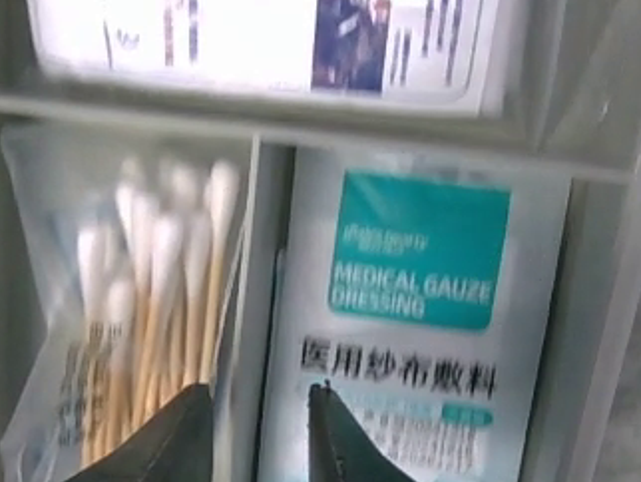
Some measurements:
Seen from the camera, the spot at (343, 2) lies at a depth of 144mm.
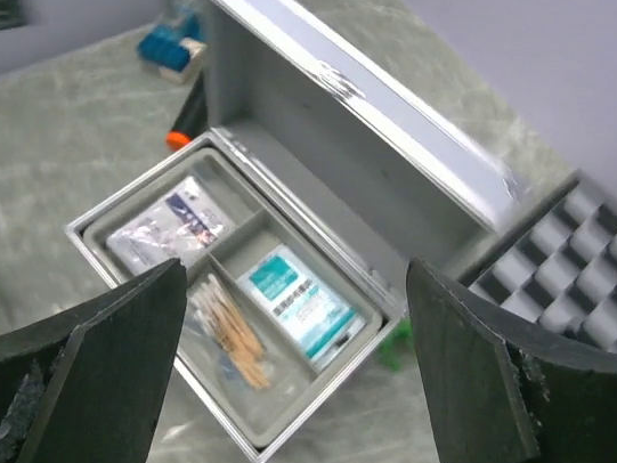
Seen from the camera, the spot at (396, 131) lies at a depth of 250mm.
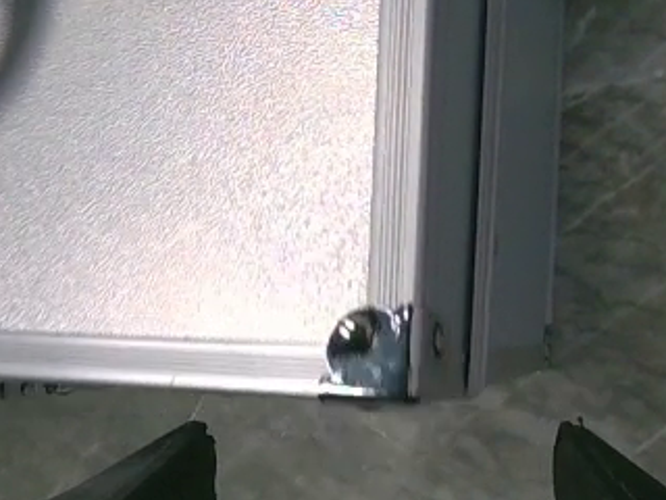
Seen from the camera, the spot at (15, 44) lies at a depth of 157mm.
